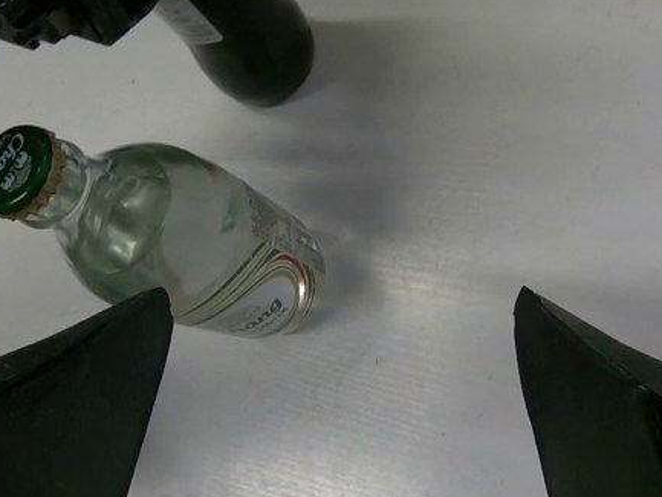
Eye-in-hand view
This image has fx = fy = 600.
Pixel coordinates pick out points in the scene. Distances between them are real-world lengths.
Straight-line distance, pixel (592, 98) to pixel (545, 187): 0.05 meters.
The depth at pixel (545, 187) is 0.28 meters.
Measured in 3D, the distance from pixel (295, 268) to pixel (468, 343) is 0.09 meters.
Between pixel (95, 175) and pixel (480, 315), the one lying at greater depth is pixel (480, 315).
In this image, the depth of pixel (500, 329) is roughly 0.27 meters.
Along the camera's viewing axis, pixel (295, 268) is 0.27 meters out.
